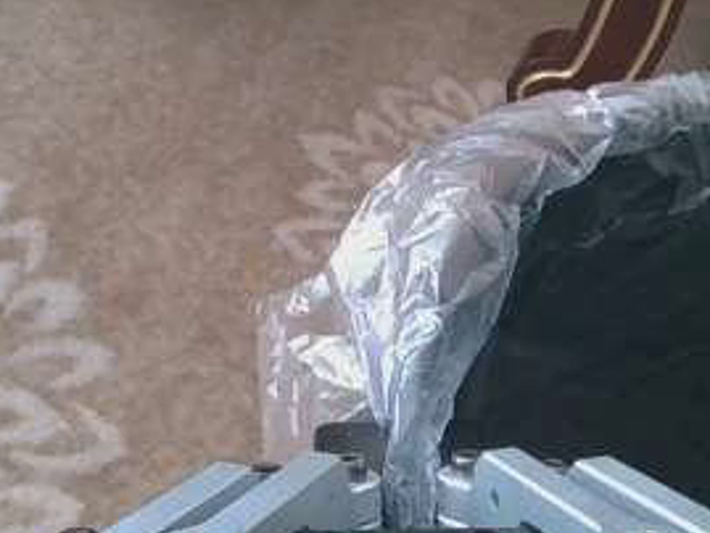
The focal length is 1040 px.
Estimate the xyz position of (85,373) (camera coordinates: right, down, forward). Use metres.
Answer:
(-0.154, 0.061, 0.596)

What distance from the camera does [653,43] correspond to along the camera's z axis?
78.7 centimetres

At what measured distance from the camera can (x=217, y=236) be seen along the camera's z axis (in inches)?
27.22

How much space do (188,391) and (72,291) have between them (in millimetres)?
96

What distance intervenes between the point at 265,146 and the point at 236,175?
0.136 feet

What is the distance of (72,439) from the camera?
22.39 inches

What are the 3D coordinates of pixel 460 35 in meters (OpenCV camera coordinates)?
(0.095, -0.208, 0.927)

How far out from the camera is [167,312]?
0.640m

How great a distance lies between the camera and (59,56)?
0.755 meters

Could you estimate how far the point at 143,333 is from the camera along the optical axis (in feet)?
2.048

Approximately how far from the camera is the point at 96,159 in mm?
702

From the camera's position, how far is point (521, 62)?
0.851 meters

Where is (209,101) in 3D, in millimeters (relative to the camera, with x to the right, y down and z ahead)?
(-109, -124, 773)

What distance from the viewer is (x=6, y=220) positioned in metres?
0.646
